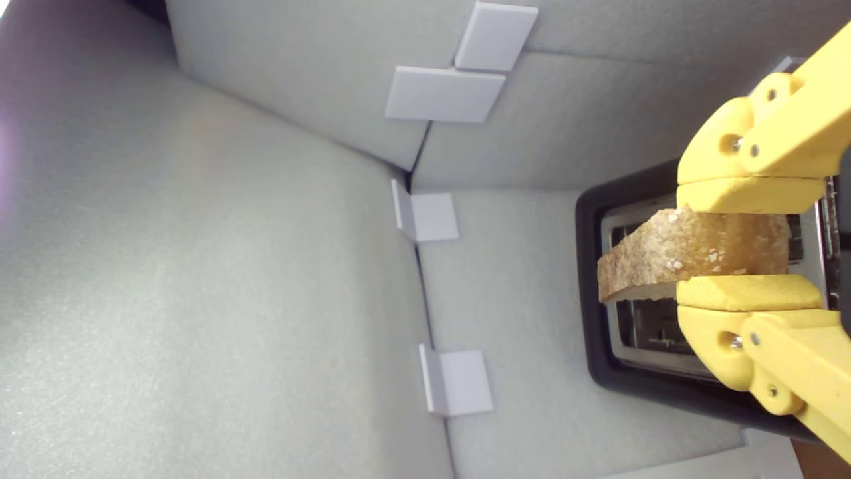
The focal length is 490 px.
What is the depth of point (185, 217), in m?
0.406
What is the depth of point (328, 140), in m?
0.597
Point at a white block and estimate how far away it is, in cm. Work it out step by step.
Location: (441, 95)
Edges: (390, 91), (496, 98)
Size in the image = sqrt((496 - 390)^2 + (98 - 91)^2) = 106 px
Real size: about 12.5 cm
Distance from the camera = focal length * real size / size in the image = 490 * 12.5 / 106 = 57.8 cm
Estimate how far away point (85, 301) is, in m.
0.320
